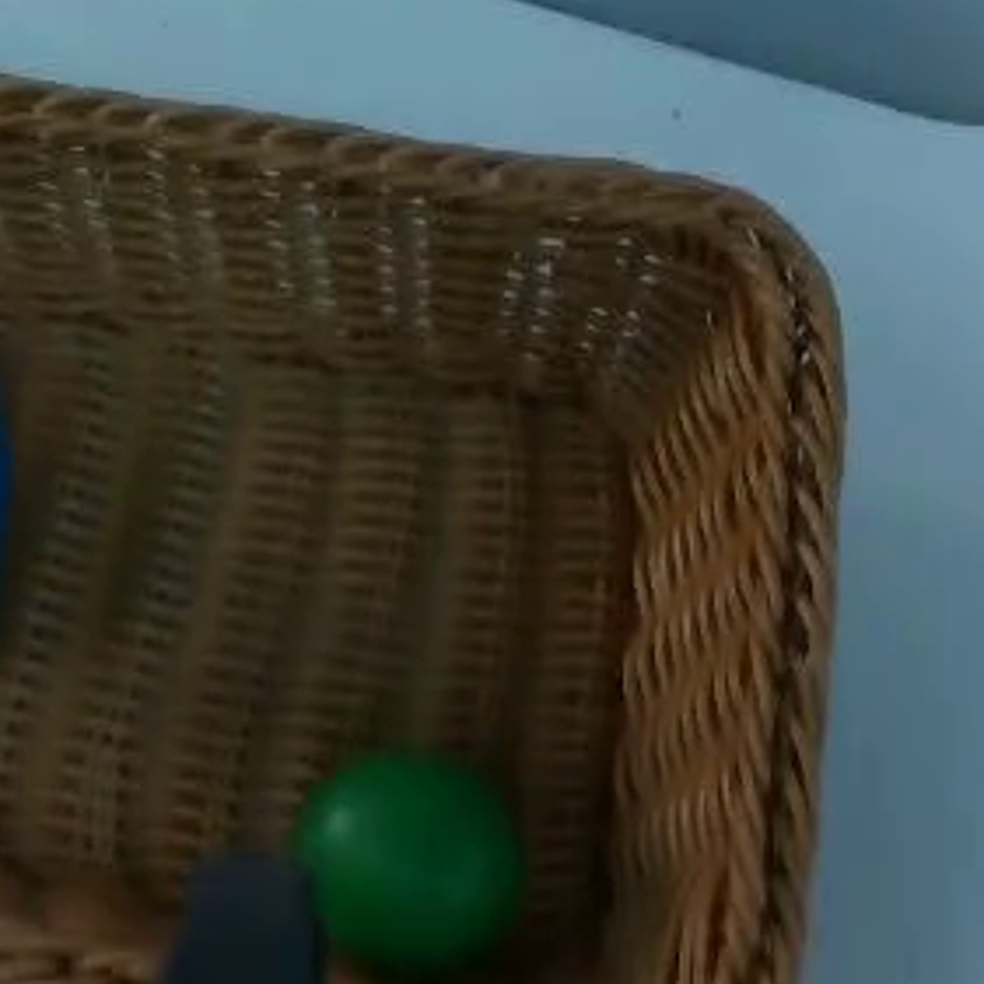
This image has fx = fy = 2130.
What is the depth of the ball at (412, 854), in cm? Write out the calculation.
Physical size: about 4.3 cm
Endpoints: (377, 752), (454, 974)
Size in pixels = sqrt((454 - 377)^2 + (974 - 752)^2) = 235 px
Distance = focal length * physical size / size in pixels = 2130 * 4.3 / 235 = 39.0 cm
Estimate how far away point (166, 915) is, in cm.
41.7
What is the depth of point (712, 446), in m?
0.440
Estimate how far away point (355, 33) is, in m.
0.536
